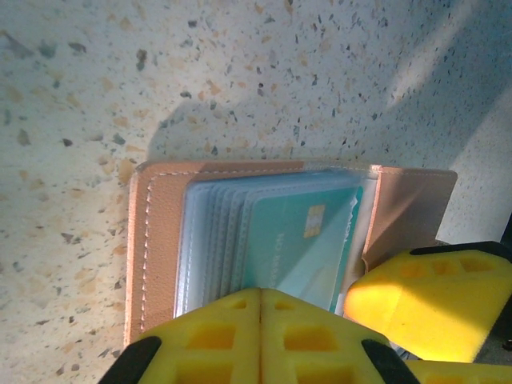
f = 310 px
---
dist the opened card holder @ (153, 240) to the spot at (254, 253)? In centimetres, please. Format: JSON {"value_cm": 2.8}
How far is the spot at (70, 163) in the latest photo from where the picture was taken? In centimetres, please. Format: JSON {"value_cm": 6.3}
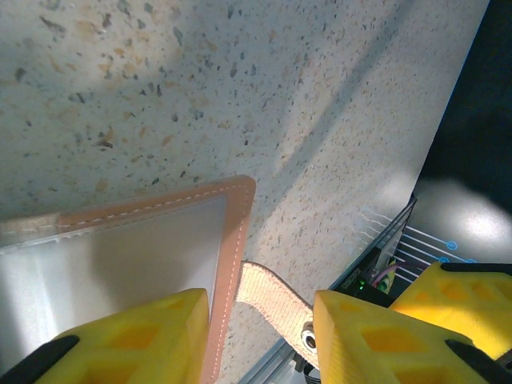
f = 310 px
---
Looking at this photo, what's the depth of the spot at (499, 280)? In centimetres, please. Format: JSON {"value_cm": 12.6}
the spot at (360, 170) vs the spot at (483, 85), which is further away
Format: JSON {"value": "spot at (483, 85)"}
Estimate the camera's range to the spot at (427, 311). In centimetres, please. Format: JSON {"value_cm": 11.4}
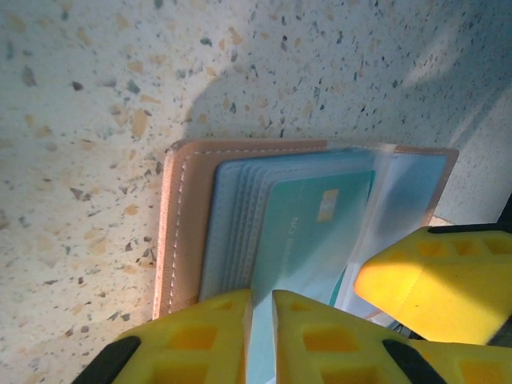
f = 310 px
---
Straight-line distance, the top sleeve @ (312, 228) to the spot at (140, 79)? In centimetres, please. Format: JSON {"value_cm": 6.5}
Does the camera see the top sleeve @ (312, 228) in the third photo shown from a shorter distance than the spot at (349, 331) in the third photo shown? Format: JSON {"value": false}
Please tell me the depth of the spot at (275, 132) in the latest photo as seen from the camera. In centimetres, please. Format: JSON {"value_cm": 9.3}
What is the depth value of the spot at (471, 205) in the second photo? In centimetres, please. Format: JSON {"value_cm": 54.1}
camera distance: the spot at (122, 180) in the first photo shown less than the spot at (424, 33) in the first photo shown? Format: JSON {"value": true}
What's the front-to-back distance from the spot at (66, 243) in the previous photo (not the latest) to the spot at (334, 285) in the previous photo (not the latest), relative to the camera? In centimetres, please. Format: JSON {"value_cm": 26.6}
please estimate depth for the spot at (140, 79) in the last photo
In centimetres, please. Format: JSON {"value_cm": 6.2}
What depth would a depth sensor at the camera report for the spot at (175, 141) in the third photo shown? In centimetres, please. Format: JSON {"value_cm": 7.2}
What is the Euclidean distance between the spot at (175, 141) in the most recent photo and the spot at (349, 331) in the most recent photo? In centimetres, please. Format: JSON {"value_cm": 5.7}
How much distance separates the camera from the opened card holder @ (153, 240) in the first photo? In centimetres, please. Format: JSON {"value_cm": 7.6}
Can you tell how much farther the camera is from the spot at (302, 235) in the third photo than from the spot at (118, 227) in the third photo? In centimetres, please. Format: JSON {"value_cm": 2.7}
